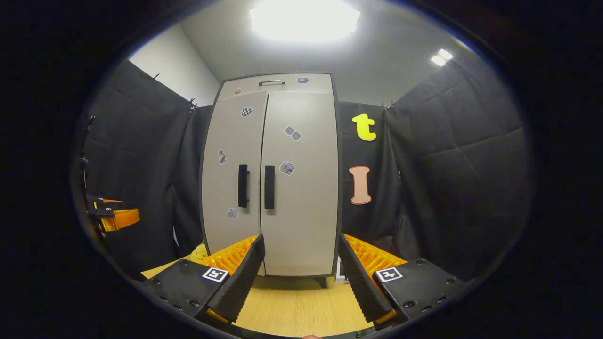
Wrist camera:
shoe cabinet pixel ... (271, 179)
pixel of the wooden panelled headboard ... no wooden panelled headboard in view
